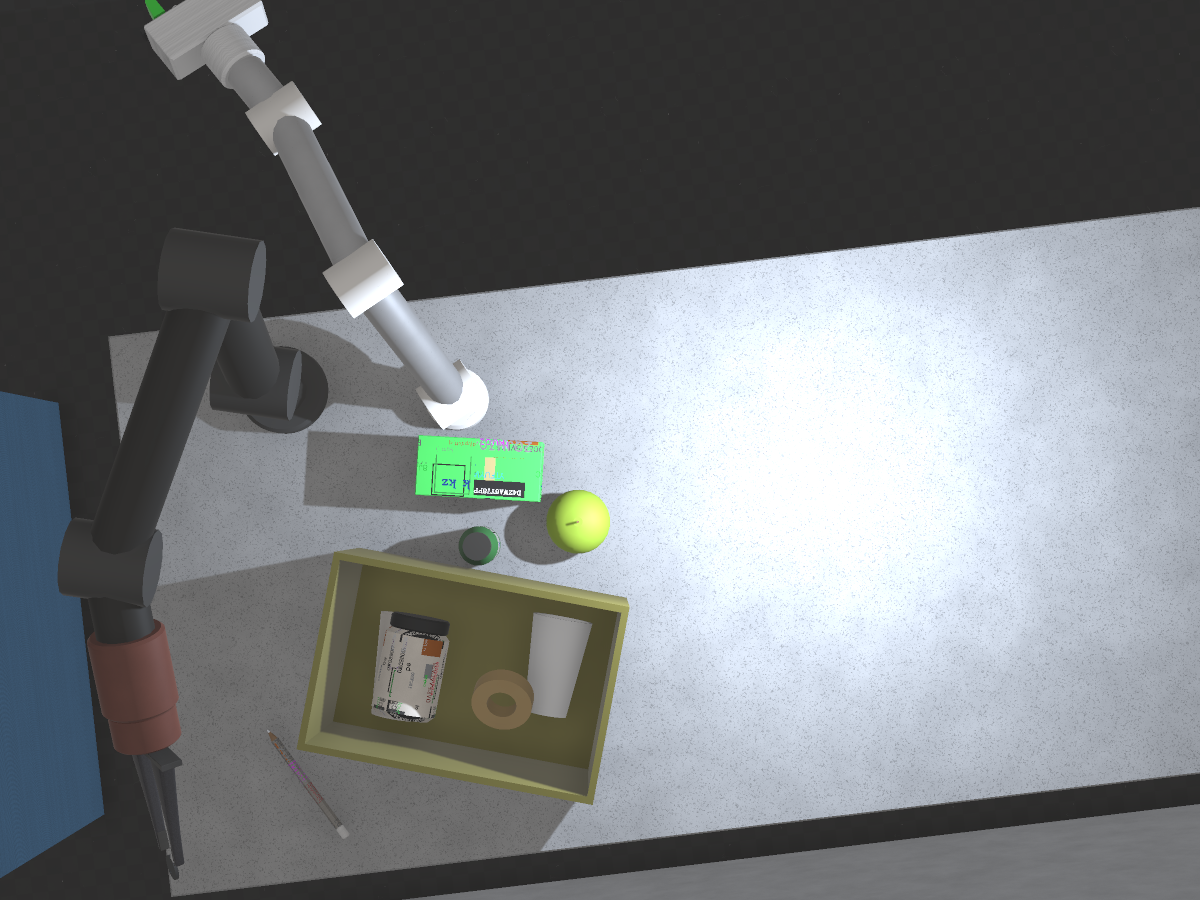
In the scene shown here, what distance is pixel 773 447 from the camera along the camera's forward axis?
2.280 metres

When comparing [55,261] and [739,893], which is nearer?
[739,893]

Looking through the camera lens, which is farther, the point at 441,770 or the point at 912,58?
the point at 912,58

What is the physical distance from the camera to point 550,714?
221.4 centimetres

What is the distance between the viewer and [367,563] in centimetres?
205.7

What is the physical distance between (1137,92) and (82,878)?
204.6cm

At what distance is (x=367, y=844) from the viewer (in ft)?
7.439

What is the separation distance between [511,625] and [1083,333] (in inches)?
27.98

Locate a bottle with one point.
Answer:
(479,545)

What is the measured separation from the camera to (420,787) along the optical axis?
2269 millimetres

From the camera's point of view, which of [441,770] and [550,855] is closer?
[441,770]

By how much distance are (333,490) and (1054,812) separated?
1.448 m

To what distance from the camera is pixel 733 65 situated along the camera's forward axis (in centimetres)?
322.6

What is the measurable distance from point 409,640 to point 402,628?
16 millimetres

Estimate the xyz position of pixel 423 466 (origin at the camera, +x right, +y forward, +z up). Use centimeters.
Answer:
(-18.8, 220.2, -1.8)

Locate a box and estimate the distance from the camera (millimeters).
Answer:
(479,468), 2202 millimeters

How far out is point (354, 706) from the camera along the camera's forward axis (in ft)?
7.444

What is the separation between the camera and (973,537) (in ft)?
7.472

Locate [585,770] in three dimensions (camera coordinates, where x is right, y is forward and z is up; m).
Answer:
(-0.016, 2.253, -0.350)
